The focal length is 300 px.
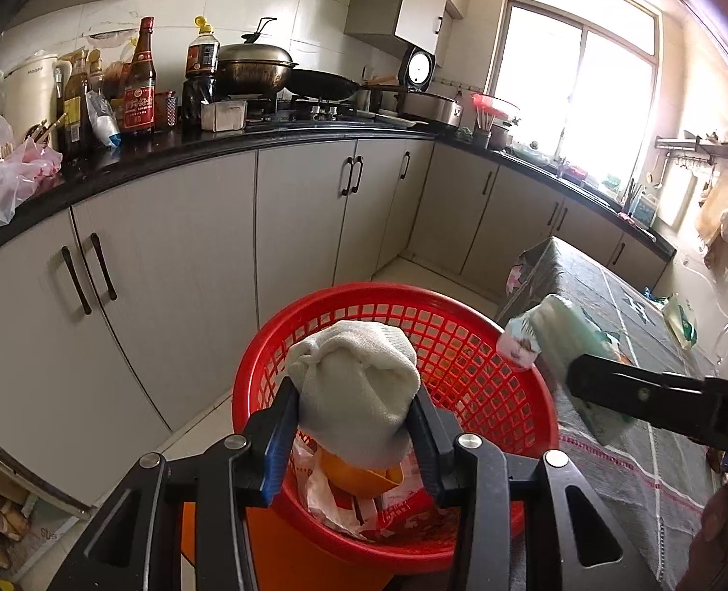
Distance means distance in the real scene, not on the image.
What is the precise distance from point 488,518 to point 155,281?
1.967 ft

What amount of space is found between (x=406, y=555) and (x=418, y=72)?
187.1 cm

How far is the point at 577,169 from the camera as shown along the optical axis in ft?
4.63

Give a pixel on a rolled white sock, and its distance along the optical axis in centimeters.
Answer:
[353,382], 9.9 centimeters

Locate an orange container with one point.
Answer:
[360, 474]

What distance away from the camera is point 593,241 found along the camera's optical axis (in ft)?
3.79

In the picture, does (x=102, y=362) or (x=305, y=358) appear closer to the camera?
(x=305, y=358)

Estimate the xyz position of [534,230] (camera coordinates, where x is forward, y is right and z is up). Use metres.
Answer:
(1.315, 0.873, 0.340)

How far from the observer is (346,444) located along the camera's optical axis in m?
0.10

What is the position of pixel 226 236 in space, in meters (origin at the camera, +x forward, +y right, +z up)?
(0.586, -0.296, 0.130)

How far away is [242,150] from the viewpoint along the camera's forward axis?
510 millimetres

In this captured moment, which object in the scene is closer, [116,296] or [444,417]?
[444,417]

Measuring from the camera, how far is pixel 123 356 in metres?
0.44

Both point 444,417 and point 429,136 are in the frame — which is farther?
point 429,136

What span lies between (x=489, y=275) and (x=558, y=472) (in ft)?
5.43

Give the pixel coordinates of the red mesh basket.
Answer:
(476, 372)

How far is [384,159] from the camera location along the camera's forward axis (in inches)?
41.13

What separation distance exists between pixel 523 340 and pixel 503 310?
55.2 cm

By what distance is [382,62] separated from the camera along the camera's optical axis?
58.50 inches

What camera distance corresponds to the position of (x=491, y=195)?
4.496 feet
